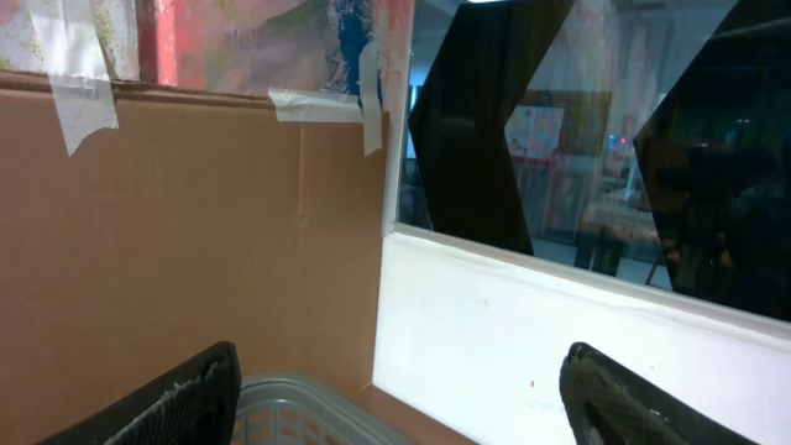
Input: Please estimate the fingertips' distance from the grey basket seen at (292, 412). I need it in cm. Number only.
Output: 44.5
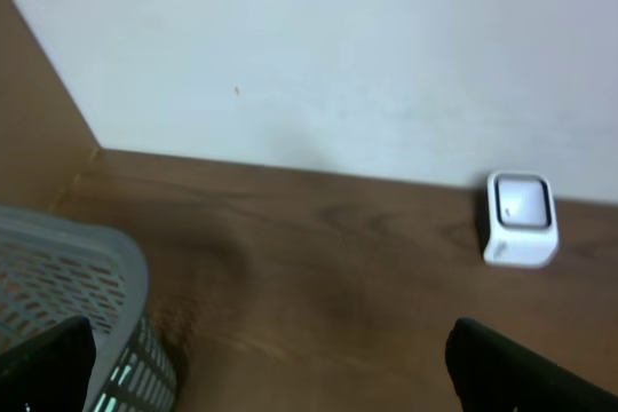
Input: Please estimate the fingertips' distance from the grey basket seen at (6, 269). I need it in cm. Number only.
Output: 44.7
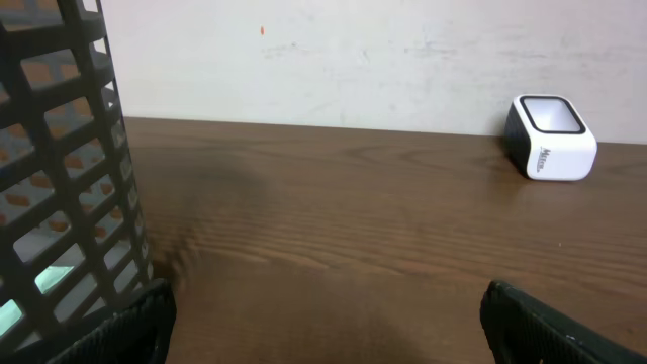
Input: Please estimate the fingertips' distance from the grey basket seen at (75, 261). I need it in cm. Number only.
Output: 16.1
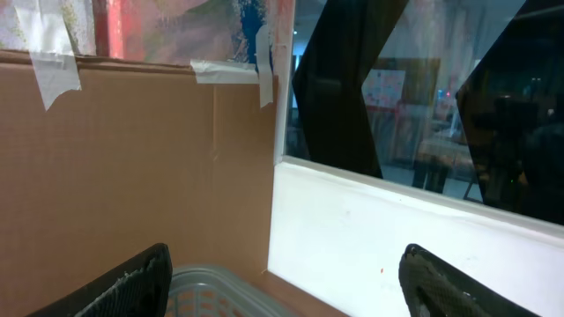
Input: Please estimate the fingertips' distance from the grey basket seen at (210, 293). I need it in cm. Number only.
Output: 44.3
